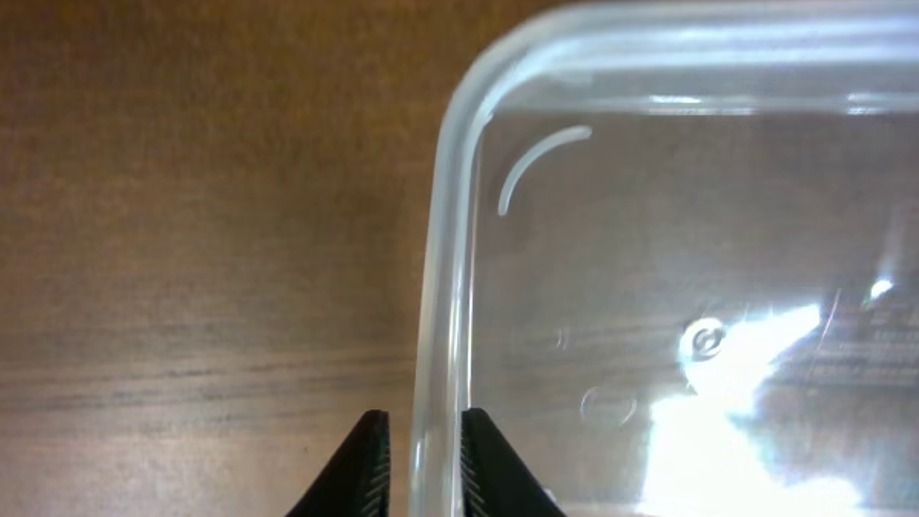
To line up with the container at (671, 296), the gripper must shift right.
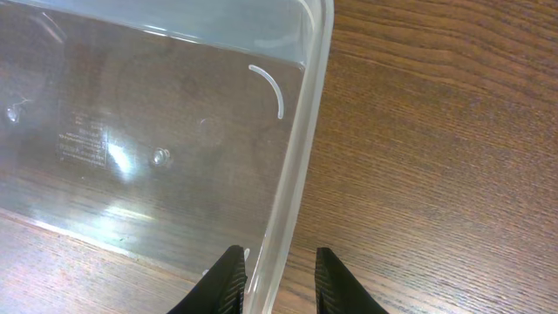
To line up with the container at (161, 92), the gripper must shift left.
